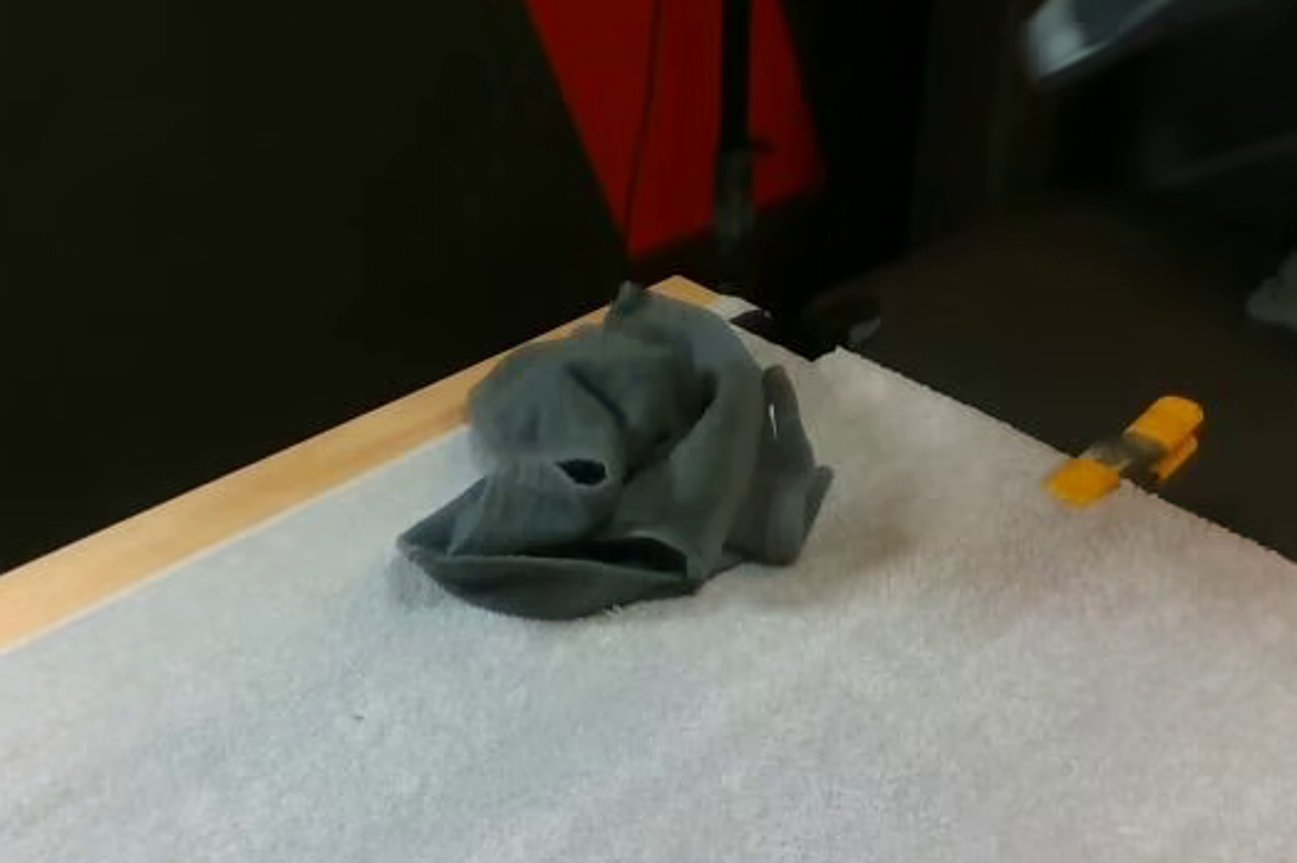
1. Teleop here, how wide is the cloth at x=650, y=462 so I can set the jaws?
~0.169 m
